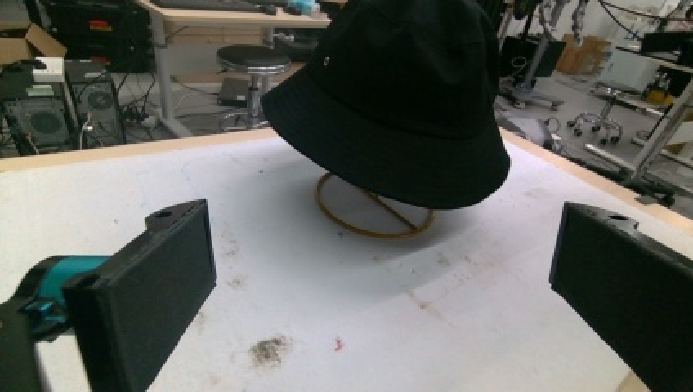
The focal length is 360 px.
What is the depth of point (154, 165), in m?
0.455
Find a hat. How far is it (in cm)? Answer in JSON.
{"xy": [381, 110], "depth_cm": 33.2}
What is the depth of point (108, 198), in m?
0.390
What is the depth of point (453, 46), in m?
0.326
